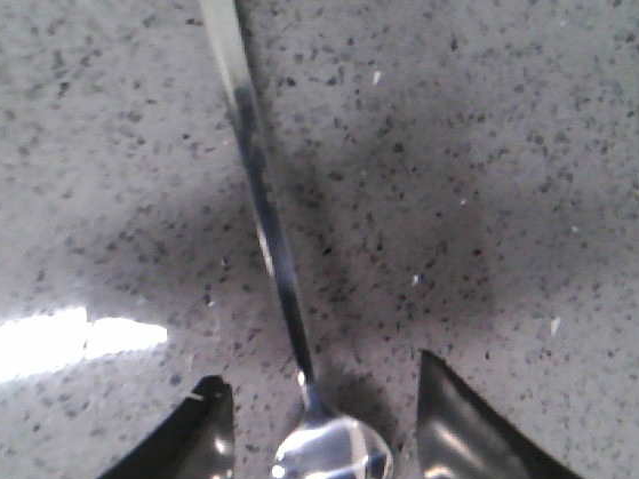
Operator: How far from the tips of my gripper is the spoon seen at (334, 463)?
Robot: ~5.9 cm.
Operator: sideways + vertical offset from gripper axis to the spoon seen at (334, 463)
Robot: Right 0.1 cm, down 4.5 cm.
